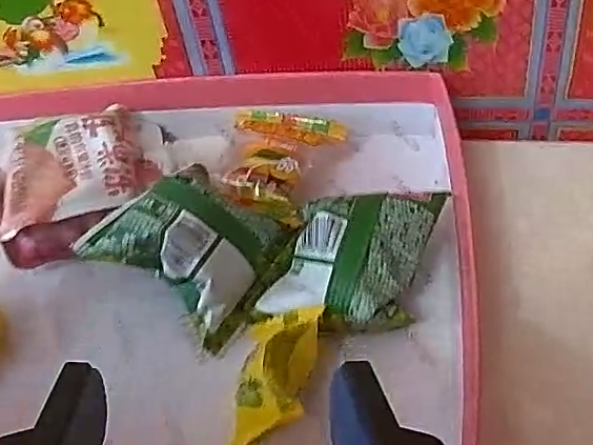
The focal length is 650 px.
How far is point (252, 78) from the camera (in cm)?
27.8
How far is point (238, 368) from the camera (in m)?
0.218
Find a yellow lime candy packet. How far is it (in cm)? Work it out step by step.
Location: (286, 343)
Edge pixels: (241, 371), (304, 385)
Size in pixels = √((304 − 241)² + (385 − 371)²) = 65 px
Physical size ≈ 2.0 cm
Distance from the camera = focal length × physical size ÷ size in pixels = 650 × 2.0 ÷ 65 = 20.0 cm
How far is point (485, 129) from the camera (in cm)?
27.6
